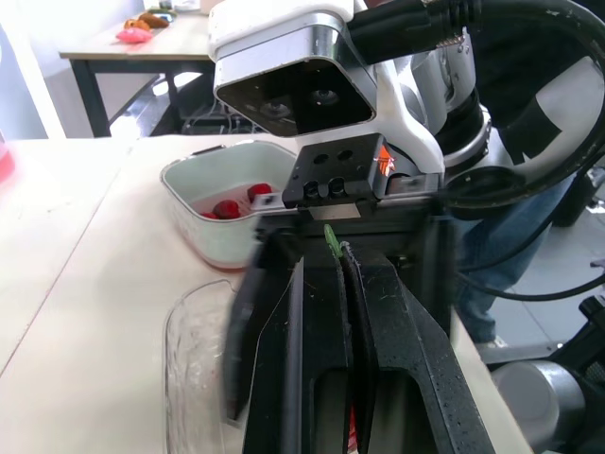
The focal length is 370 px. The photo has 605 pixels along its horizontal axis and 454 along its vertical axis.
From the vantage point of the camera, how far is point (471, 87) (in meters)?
0.24

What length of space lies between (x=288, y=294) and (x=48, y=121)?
1356mm

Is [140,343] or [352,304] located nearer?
[352,304]

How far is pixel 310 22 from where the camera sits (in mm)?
94

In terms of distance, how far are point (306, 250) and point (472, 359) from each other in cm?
23.4

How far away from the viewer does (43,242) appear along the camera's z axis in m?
0.42

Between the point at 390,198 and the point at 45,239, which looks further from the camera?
the point at 45,239

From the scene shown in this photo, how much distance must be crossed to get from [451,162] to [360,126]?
16.3 cm

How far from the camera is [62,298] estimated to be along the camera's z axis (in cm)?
35.4

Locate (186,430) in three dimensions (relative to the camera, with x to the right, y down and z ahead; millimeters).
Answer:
(-81, 141, 250)

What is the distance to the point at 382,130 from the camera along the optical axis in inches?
5.67

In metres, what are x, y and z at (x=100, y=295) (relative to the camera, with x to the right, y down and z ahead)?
(-0.199, 0.069, 0.357)

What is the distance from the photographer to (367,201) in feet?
0.43

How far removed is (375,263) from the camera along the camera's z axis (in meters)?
0.08

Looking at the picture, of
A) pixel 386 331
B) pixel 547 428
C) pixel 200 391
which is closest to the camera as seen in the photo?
pixel 386 331

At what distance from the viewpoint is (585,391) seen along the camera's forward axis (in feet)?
1.28

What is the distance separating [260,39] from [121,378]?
11.08 inches

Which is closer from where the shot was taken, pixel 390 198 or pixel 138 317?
pixel 390 198

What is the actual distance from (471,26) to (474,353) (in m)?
0.28

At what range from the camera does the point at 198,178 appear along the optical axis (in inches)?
17.90

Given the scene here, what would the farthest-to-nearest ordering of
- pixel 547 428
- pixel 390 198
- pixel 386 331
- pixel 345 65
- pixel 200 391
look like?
pixel 547 428
pixel 200 391
pixel 390 198
pixel 345 65
pixel 386 331

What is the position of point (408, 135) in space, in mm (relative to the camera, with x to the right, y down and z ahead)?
(40, -35, 145)

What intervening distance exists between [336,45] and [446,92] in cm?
16.3
